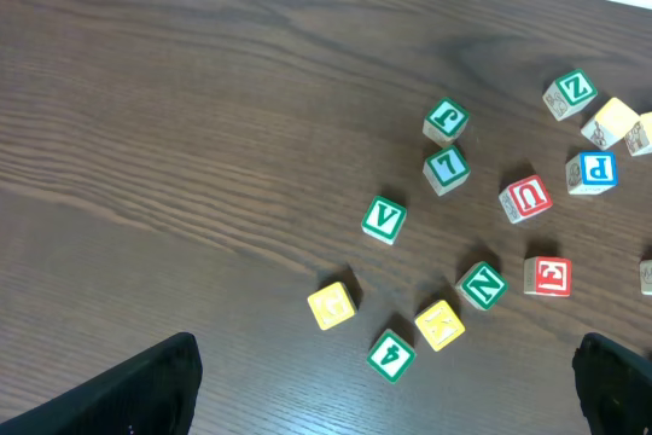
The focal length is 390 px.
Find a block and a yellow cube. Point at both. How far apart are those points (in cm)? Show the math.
Block: at (570, 92), depth ≈ 35.5 cm
Yellow cube: at (438, 324), depth ≈ 31.7 cm
Gap across the image ≈ 23.6 cm
Depth gap = 35.5 - 31.7 = 3.8 cm
Straight-line distance = √(gap across the image² + depth gap²) = √(23.6² + 3.8²) = 23.9 cm
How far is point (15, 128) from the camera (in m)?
0.39
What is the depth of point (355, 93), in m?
0.39
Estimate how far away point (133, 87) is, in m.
0.40
